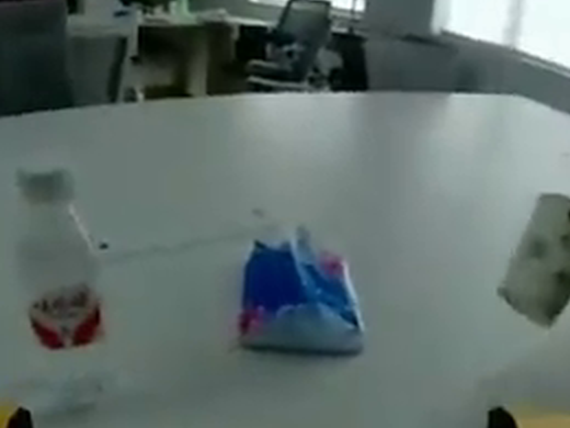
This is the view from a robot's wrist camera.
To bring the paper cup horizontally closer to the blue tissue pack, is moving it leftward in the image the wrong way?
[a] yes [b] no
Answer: b
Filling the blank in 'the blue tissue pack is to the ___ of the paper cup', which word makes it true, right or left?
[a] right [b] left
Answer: b
